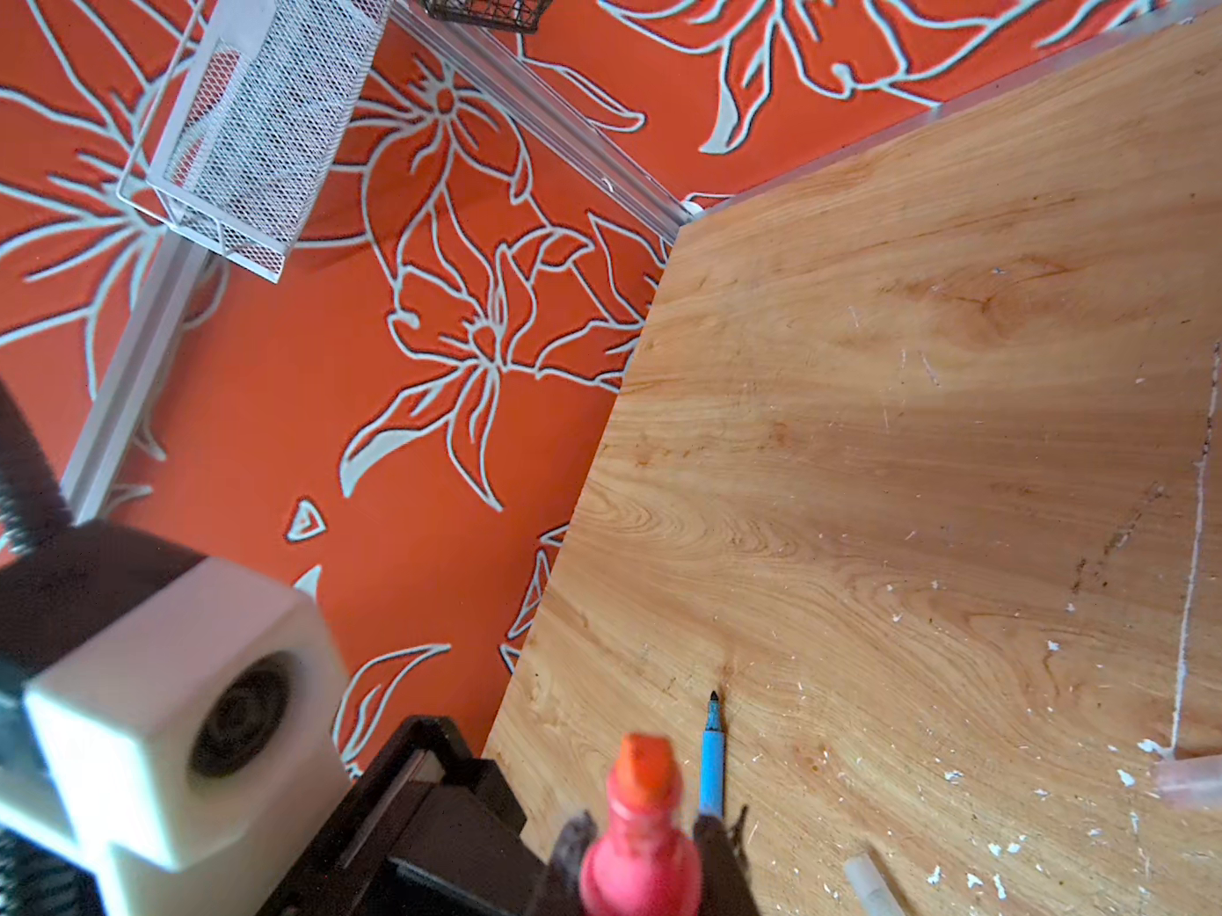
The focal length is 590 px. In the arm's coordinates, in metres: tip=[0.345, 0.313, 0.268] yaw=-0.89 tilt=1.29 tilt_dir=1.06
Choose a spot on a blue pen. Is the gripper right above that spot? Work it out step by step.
Blue pen: pixel (711, 759)
Where the gripper would land: (1159, 913)
Offset right in the picture ≈ -0.210 m
Offset up in the picture ≈ 0.095 m
Picture right, in the arm's axes = (cos(yaw), sin(yaw)) = (cos(-0.89), sin(-0.89)) = (0.629, -0.777)
Picture up, in the arm's axes = (-sin(yaw), cos(yaw)) = (0.777, 0.629)
Move = offset right × picture right + offset up × picture up = -0.210 × (0.629, -0.777) + 0.095 × (0.777, 0.629) = (-0.058, 0.223) m
Target = tip + move = (0.345, 0.313) + (-0.058, 0.223) = (0.287, 0.536) m
Distance to move = √((-0.058)² + 0.223²) = 0.230 m
Lined up (within 0.02 m)? 0.230 ≥ 0.02, so no
